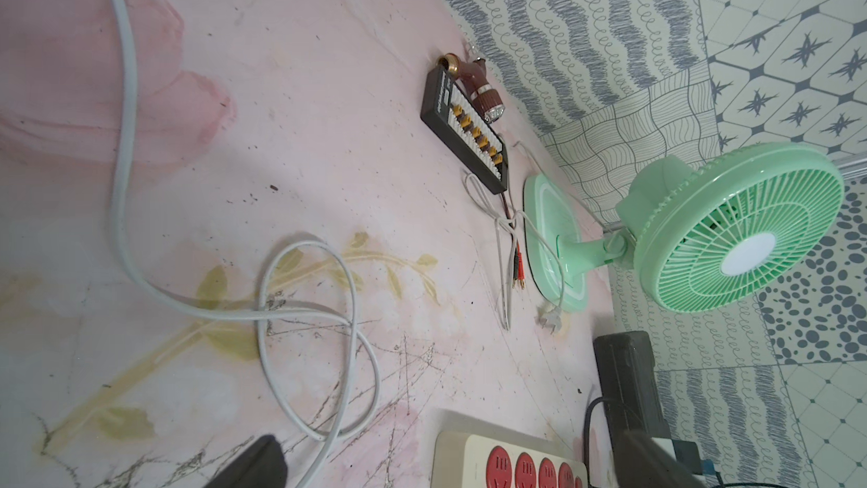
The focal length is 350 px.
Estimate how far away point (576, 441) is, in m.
0.489
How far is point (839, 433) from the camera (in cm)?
58.3
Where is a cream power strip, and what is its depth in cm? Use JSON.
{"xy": [487, 472], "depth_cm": 27.3}
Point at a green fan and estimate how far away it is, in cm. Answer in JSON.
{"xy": [724, 222], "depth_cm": 37.3}
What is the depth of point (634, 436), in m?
0.090
